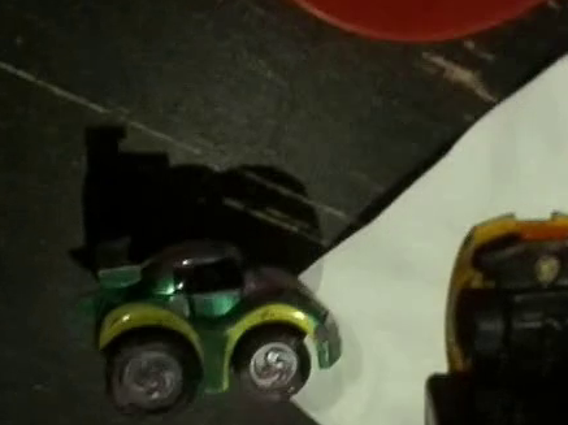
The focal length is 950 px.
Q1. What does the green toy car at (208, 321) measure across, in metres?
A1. 0.05m

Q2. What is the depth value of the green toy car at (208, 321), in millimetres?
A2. 310mm

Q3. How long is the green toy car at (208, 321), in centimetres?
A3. 8cm

